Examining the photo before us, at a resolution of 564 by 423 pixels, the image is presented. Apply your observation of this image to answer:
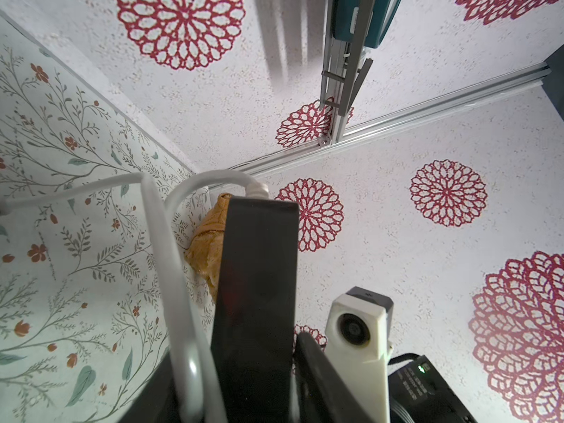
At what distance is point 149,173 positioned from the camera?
0.391m

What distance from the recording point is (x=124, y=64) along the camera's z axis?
336mm

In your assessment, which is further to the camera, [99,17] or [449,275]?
[449,275]

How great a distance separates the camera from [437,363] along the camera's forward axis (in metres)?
0.614

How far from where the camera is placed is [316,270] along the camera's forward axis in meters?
0.687

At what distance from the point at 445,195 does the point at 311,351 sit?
743mm

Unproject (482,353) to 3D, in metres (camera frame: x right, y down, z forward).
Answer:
(0.449, 0.304, 0.612)

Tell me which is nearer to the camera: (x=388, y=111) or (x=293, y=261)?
(x=293, y=261)

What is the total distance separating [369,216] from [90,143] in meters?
0.655

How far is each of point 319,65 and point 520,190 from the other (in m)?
0.594

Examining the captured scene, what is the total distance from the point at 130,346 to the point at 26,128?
0.243 m

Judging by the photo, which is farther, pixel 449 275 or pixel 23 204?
pixel 449 275

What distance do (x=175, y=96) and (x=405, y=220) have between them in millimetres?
635

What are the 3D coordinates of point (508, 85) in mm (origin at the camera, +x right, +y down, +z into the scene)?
(580, -309, 705)

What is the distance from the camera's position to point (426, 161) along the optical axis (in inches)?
28.18

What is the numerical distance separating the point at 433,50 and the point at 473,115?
29.7 centimetres

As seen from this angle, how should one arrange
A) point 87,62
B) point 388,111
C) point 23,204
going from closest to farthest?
1. point 23,204
2. point 87,62
3. point 388,111

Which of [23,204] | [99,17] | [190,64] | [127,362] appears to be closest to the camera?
[23,204]

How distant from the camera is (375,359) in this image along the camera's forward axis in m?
0.162

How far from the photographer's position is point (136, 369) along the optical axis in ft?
0.848

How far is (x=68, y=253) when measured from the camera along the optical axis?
21.0cm

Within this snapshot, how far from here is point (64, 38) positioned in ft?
0.898

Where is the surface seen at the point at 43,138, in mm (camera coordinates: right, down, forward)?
(-244, -71, 210)
